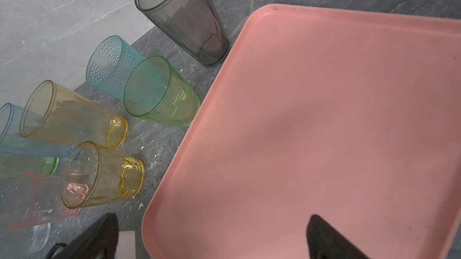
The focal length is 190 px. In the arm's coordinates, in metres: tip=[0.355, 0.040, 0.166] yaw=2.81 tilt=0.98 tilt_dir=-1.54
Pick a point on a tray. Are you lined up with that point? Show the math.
Tray: at (320, 118)
Where the gripper would land if lowered straight down: (273, 211)
Gap right in the image ~ 0.068 m
Gap up in the image ~ 0.092 m
Image right, in the arm's axes = (cos(yaw), sin(yaw)) = (cos(2.81), sin(2.81)) = (-0.946, 0.326)
Image up, in the arm's axes = (-sin(yaw), cos(yaw)) = (-0.326, -0.946)
Move = gap right * image right + gap up * image up = 0.068 * (-0.946, 0.326) + 0.092 * (-0.326, -0.946) = (-0.094, -0.065) m
Goal = tip + move = (0.355, 0.040) + (-0.094, -0.065) = (0.261, -0.025) m
Distance to move = sqrt((-0.094)**2 + (-0.065)**2) = 0.114 m
Lined up (within 0.02 m)? 0.114 >= 0.02, so no
